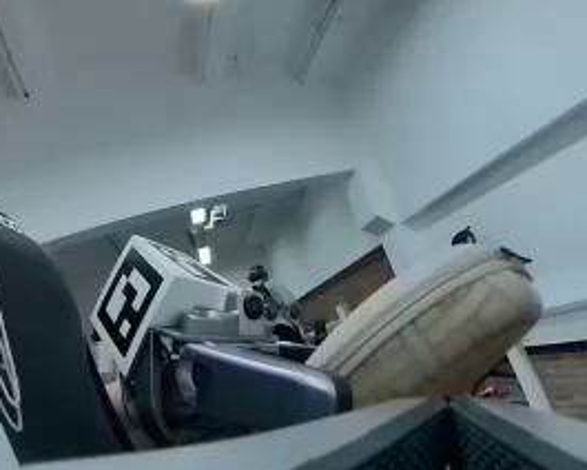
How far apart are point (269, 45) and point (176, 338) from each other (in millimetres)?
3006

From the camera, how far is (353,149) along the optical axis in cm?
290.5

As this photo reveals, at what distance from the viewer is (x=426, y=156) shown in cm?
222.3

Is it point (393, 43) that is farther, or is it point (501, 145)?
point (393, 43)

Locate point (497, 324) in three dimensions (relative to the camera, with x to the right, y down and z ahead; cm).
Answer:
(7.9, 3.8, 11.5)

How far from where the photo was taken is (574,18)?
1003 millimetres

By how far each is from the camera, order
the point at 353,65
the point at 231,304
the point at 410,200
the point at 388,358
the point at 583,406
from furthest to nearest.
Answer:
the point at 353,65 > the point at 410,200 > the point at 583,406 > the point at 231,304 > the point at 388,358

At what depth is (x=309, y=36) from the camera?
8.468 ft

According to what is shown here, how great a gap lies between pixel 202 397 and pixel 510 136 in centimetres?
192.7

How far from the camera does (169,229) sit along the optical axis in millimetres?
4676

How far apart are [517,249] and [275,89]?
234.4 centimetres

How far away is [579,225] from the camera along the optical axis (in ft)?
4.43

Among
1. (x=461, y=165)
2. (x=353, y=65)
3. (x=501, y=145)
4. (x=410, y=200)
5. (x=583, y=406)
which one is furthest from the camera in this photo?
(x=353, y=65)

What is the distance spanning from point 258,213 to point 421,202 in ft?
11.73

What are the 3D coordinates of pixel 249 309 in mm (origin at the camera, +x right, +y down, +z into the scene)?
(-32, 50, 244)

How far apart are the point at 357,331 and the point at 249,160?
262.3cm

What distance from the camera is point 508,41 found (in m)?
1.38

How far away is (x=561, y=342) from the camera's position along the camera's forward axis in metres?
1.63

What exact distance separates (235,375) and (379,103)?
2.75 m

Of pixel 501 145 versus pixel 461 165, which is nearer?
pixel 501 145

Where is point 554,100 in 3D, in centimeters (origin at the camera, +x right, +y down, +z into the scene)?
(122.0, -69.7, 122.4)

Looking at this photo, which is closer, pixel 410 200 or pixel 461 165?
pixel 461 165

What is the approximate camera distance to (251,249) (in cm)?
638.3
